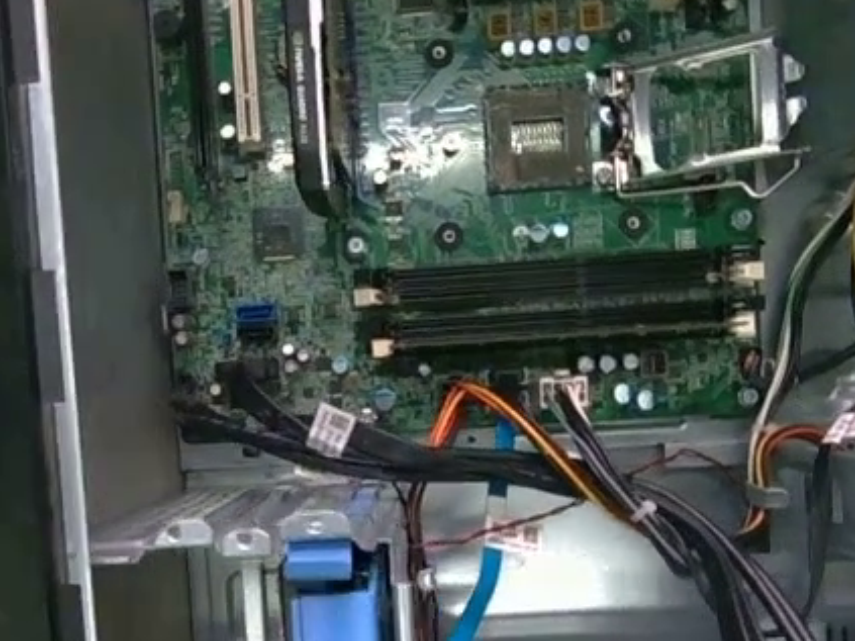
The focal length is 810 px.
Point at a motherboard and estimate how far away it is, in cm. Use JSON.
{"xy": [435, 164], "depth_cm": 33.2}
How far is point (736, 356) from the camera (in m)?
0.327
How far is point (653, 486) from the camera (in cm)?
28.8
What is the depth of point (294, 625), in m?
0.203
